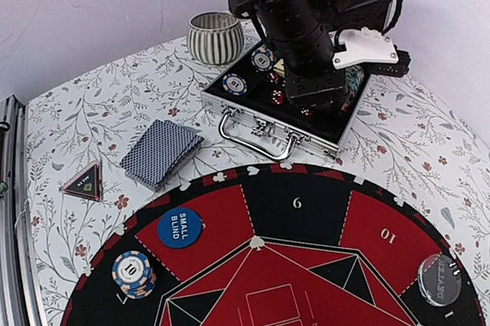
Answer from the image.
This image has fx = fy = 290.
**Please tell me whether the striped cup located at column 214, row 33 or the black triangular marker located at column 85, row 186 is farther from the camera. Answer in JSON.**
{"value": "striped cup"}

